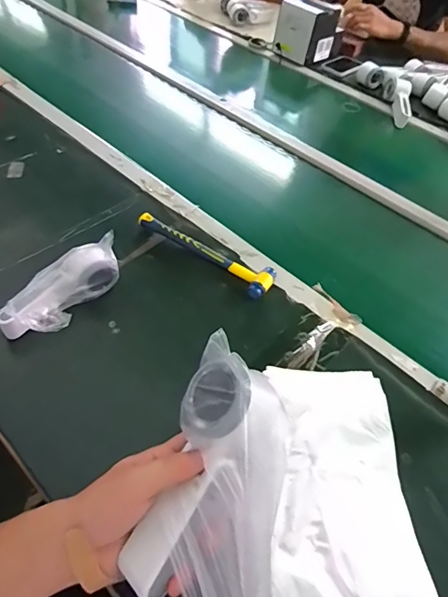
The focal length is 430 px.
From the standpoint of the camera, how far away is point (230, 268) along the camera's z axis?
0.67 m

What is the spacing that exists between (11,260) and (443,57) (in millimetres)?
1429

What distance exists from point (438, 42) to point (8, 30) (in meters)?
1.52

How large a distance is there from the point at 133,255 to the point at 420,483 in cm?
49.6

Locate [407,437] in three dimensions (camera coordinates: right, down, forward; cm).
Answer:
(22.0, 16.5, 53.9)

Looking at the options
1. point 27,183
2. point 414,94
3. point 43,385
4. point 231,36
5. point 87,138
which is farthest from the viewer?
point 231,36

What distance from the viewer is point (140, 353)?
0.59m

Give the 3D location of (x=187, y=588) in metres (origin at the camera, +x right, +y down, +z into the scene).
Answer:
(-0.024, 0.189, 0.305)

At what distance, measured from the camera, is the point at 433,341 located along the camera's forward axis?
66.5 cm

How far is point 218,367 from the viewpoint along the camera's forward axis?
13.55 inches

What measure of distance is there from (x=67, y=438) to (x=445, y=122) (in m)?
1.13

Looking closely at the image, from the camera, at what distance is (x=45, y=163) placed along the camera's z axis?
80.9 cm

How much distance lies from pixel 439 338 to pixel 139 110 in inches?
72.69

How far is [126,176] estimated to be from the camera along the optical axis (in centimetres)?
80.1

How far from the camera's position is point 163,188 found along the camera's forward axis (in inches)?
31.16

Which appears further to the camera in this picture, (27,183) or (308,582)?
(27,183)

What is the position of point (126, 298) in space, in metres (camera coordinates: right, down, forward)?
(-0.142, -0.002, 0.634)

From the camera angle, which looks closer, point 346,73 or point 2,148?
point 2,148

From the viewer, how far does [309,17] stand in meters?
1.10

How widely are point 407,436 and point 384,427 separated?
64 millimetres

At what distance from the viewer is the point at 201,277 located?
0.66 meters

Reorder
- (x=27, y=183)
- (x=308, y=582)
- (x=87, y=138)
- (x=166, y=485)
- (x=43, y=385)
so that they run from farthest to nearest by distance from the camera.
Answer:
(x=87, y=138) > (x=27, y=183) > (x=43, y=385) > (x=308, y=582) > (x=166, y=485)

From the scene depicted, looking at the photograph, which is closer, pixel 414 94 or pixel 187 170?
pixel 414 94
